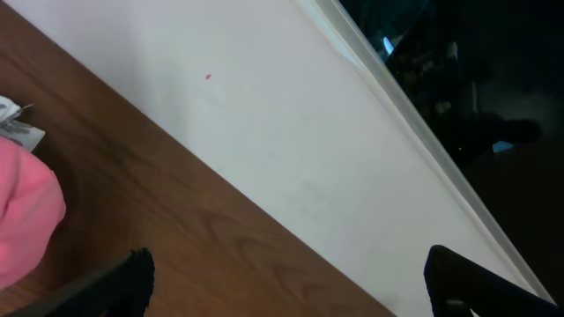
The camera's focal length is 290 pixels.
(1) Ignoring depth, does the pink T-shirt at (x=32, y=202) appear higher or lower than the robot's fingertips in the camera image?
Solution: higher
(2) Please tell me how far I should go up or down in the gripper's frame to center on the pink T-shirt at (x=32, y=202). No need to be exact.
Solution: 8 cm down
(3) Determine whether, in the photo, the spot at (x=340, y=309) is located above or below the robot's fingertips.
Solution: below
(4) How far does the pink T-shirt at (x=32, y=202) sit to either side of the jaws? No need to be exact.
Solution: 24 cm to the left
